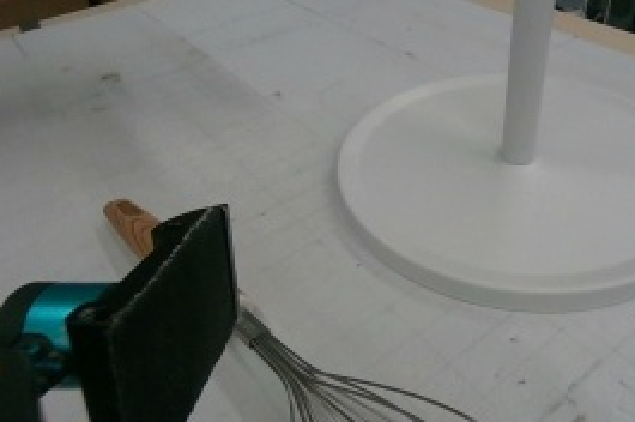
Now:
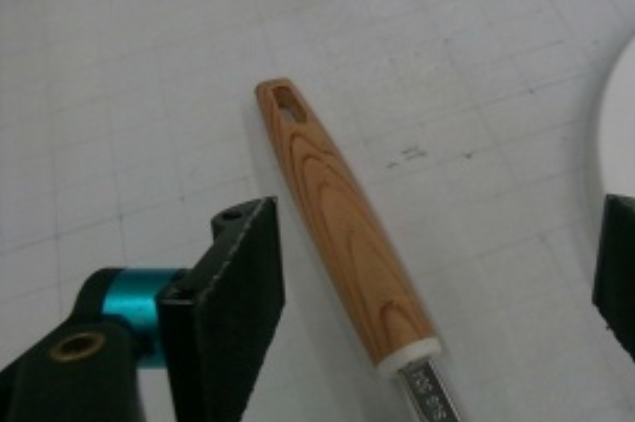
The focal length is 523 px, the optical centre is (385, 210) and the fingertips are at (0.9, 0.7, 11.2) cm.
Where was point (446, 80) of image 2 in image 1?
[242, 179]
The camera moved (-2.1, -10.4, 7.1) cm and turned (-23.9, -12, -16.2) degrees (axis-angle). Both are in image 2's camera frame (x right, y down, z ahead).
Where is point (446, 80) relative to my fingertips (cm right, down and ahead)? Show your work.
In image 1: (242, 179)
Lens distortion: small
Without the rotation = (242, 179) rotated by (23.9, 12, 16.2) degrees = (393, -81)
Shift in y = -81 - 80 = -161 px
Pixels from centre = -81 - 210 = -291 px
Depth = (focal length * move down - pixels from centre * move ahead) / shift = (523 * (-10.4) - (-291) * 7.1) / (-161) = (-5439.2 - (-2066.1)) / (-161) = -3373.1 / (-161) = 21.0 cm
Right of the camera = (x - centre x) * depth / focal length = (446 - 385) * 21.0 / 523 = 2.4 cm
Down from the camera = (y - centre y) * depth / focal length = (80 - 210) * 21.0 / 523 = -5.2 cm
Offset = (right, down, depth) - fingertips = (2.4, -5.2, 21.0) - (0.9, 0.7, 11.2) = (1.5, -5.9, 9.8) cm
If I closed now, would that point be between the fingertips? no
